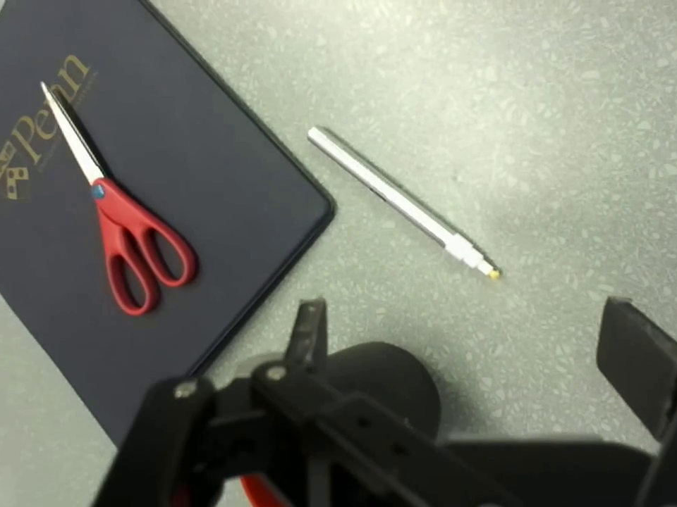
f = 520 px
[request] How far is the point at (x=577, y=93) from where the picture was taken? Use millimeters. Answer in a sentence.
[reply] Measured from the camera, the point at (x=577, y=93) is 222 millimeters away.
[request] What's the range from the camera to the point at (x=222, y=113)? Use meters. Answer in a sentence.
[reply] The point at (x=222, y=113) has a depth from the camera of 0.312 meters.
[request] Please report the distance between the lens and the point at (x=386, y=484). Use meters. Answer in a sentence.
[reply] The point at (x=386, y=484) is at a depth of 0.078 meters.
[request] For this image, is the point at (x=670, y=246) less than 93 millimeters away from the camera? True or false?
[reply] false
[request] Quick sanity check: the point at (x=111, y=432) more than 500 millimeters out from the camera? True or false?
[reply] false
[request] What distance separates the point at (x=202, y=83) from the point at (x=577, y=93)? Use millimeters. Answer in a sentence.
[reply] A straight line from the point at (x=202, y=83) to the point at (x=577, y=93) would be 211 millimeters long.
